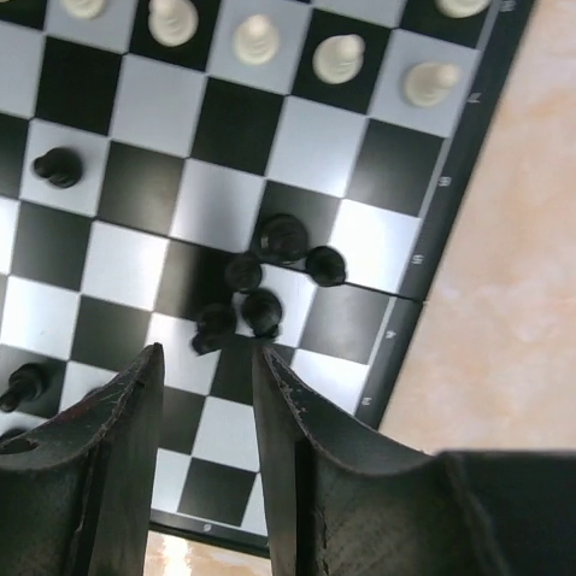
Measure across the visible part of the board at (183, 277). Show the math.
True span ≈ 21.5 cm
Opposite edges: (183, 45), (183, 533)
Apparent span = 533 - 45 = 488 px
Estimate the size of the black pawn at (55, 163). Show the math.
True span ≈ 1.5 cm
Opposite edges: (48, 151), (69, 186)
Apparent span = √((69 - 48)² + (186 - 151)²) = 41 px
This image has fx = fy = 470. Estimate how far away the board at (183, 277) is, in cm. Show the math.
Distance = focal length × true span / apparent span = 470 × 21.5 / 488 = 20.7 cm
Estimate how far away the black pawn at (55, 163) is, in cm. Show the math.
Distance = focal length × true span / apparent span = 470 × 1.5 / 41 = 17.2 cm
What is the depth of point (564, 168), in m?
0.19
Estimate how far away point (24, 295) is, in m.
0.20
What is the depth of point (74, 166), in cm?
18.2
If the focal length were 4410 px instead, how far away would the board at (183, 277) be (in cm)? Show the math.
Distance = focal length × true span / apparent span = 4410 × 21.5 / 488 = 194.3 cm
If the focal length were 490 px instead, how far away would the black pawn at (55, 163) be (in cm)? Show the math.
Distance = focal length × true span / apparent span = 490 × 1.5 / 41 = 17.9 cm
